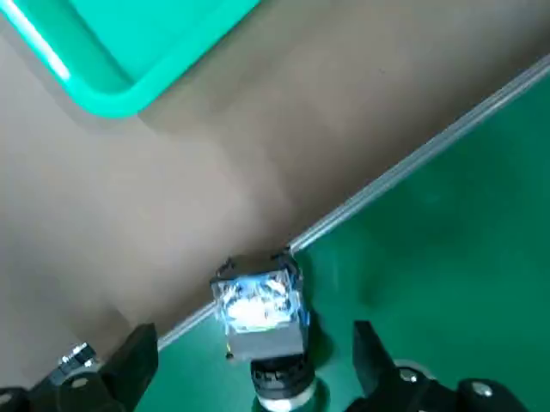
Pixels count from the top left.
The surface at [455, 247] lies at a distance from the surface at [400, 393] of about nine centimetres.
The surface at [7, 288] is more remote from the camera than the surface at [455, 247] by twelve centimetres.
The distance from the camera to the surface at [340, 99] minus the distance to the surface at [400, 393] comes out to thirteen centimetres.
